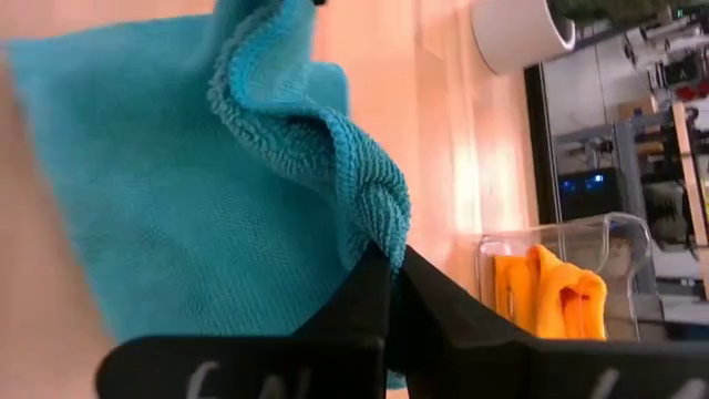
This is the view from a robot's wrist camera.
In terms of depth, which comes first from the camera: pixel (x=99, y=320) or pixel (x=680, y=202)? pixel (x=99, y=320)
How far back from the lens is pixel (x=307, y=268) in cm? 12.2 cm
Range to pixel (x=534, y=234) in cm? 34.3 cm
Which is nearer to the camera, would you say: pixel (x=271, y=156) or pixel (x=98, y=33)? pixel (x=271, y=156)
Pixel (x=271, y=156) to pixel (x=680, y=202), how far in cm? 263.3 cm
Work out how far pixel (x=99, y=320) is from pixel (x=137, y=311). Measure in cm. 1.7 cm
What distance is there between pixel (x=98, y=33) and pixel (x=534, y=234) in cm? 35.4 cm
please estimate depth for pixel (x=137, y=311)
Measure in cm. 13.5 cm
